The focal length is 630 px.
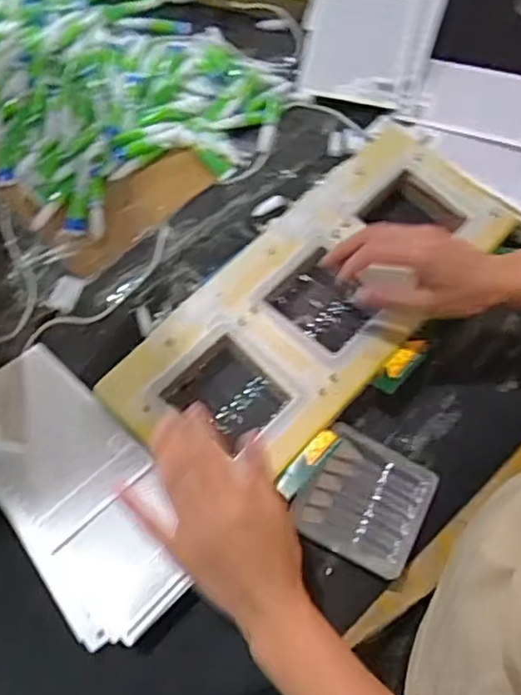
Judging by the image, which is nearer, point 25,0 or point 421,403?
point 421,403

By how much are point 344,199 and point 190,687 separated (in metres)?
0.47

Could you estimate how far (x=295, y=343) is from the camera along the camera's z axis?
580 mm

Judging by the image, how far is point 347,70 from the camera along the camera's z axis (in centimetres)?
75.3

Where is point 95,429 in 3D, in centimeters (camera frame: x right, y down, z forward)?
(-14.3, 7.1, 53.3)

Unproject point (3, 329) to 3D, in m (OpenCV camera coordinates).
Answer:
(-0.246, -0.017, 0.591)

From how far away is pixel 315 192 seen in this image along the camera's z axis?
25.95 inches

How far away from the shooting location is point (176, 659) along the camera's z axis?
18.93 inches

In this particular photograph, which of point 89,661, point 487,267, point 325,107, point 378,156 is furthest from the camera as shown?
point 325,107

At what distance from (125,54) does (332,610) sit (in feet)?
2.05

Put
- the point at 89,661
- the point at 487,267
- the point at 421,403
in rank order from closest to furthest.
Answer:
the point at 89,661 < the point at 487,267 < the point at 421,403

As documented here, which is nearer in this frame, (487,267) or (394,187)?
(487,267)

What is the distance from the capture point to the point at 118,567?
1.562 feet

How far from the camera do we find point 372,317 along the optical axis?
23.54 inches

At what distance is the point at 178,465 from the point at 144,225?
31.0cm

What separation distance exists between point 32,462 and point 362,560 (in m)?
0.29

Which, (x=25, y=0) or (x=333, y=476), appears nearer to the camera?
(x=333, y=476)

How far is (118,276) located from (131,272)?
0.53 inches

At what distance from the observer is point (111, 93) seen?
69.4 cm

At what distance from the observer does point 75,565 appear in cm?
48.9

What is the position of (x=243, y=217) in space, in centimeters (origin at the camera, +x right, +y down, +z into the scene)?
(-1.9, -13.5, 67.4)

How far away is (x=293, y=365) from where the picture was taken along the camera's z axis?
57.0cm

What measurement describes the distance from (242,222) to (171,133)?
0.411 ft
